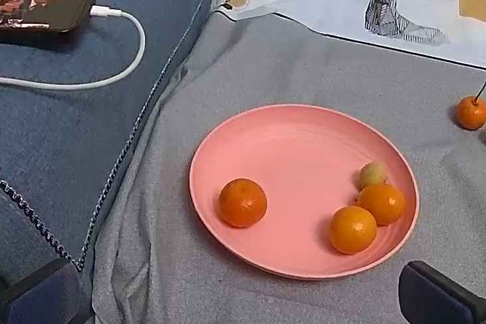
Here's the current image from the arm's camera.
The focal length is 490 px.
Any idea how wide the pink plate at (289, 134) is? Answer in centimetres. roughly 20.2 centimetres
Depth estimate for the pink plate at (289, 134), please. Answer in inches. roughly 19.2 inches
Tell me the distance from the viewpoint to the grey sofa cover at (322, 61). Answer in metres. roughly 0.599 metres
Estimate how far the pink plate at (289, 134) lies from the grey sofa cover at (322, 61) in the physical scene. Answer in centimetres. roughly 15.4 centimetres
